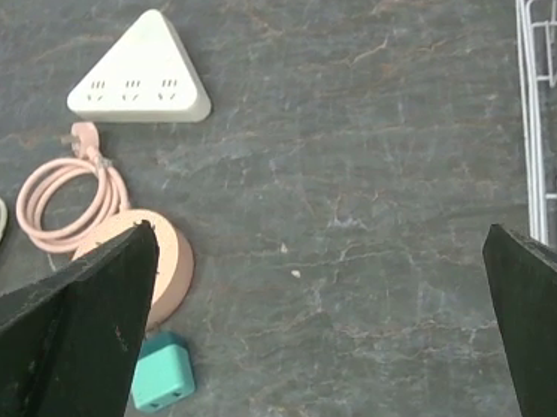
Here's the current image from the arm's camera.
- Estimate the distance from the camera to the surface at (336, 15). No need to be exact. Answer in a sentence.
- It's 594 mm away.
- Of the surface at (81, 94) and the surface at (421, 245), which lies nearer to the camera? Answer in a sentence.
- Pretty sure it's the surface at (421, 245).
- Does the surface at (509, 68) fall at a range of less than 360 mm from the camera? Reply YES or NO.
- NO
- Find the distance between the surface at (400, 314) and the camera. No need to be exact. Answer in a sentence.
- It's about 430 mm away.
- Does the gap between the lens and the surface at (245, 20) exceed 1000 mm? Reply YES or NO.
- NO
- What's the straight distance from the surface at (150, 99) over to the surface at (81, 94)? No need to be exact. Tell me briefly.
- Just about 83 mm.
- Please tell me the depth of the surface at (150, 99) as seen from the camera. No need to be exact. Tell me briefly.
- Somewhere near 573 mm.
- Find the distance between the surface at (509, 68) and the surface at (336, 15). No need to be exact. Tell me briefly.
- Straight line: 191 mm.
